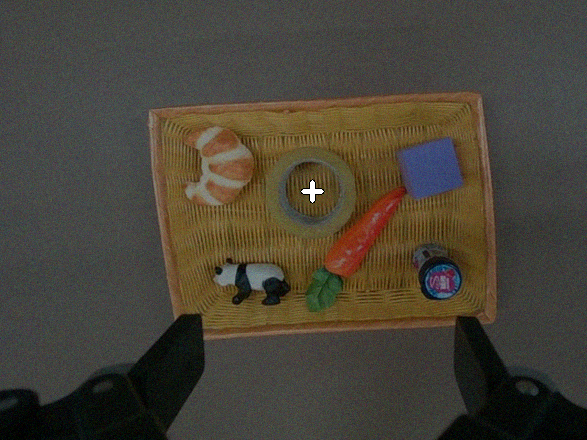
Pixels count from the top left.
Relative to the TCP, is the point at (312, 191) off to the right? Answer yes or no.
No.
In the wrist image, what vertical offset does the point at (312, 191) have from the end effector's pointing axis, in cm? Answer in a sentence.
It's 1.1 cm up.
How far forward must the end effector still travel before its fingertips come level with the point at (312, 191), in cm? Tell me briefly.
40.8 cm from the fingertips.
